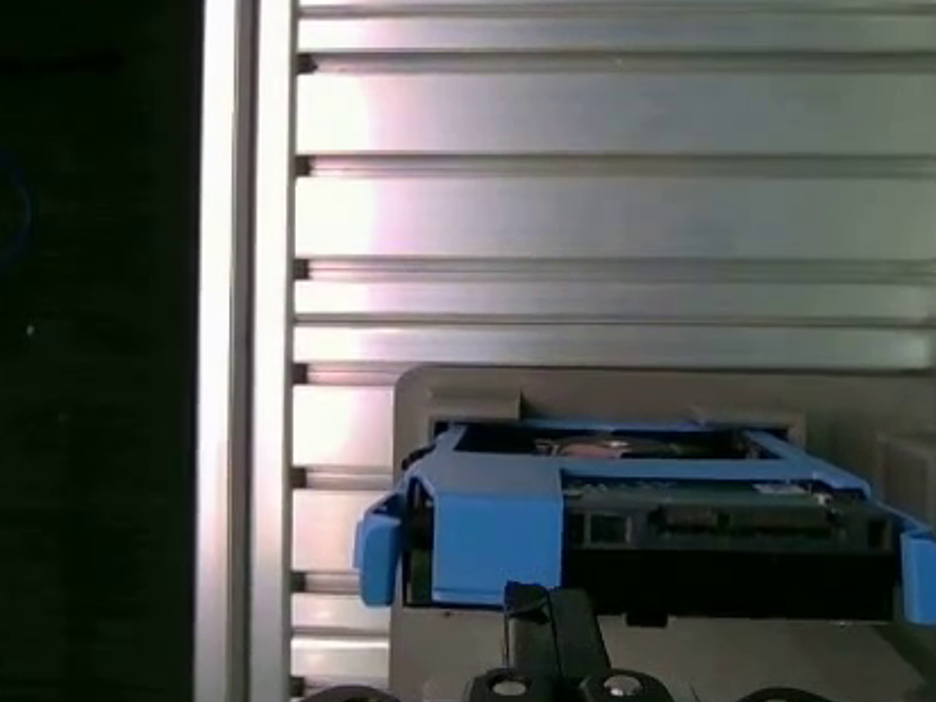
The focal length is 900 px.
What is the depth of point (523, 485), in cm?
19.7
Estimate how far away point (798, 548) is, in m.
0.182
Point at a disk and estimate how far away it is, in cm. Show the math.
Position in the image: (655, 523)
Edge pixels: (363, 516), (930, 527)
Apparent span = sqrt((930 - 363)^2 + (527 - 516)^2) = 567 px
Real span: about 11.5 cm
Distance = focal length * real span / apparent span = 900 * 11.5 / 567 = 18.3 cm
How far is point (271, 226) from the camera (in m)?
0.345
